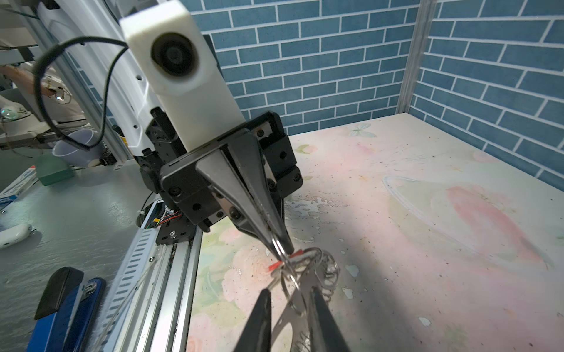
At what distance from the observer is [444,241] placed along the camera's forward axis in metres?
0.34

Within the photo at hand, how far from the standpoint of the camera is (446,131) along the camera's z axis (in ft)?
2.08

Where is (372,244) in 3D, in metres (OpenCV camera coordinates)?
(0.153, 0.100, 0.345)

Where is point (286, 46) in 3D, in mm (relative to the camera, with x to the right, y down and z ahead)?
(4, -388, 604)

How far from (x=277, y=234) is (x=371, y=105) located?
2.583ft

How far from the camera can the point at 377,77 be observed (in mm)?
706

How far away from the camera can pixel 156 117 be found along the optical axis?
29.9cm

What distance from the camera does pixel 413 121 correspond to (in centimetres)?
68.2

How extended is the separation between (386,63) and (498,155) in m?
0.41

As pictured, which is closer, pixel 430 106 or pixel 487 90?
pixel 487 90

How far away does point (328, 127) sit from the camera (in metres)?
0.78

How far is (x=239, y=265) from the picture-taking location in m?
0.34

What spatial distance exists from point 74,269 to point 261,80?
23.75 inches

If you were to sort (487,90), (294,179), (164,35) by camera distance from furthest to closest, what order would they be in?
(487,90) → (294,179) → (164,35)

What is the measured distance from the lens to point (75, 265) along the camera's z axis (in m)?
0.37

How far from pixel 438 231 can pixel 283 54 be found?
592 millimetres

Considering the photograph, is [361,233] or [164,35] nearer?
[164,35]

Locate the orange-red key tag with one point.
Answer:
[275,266]
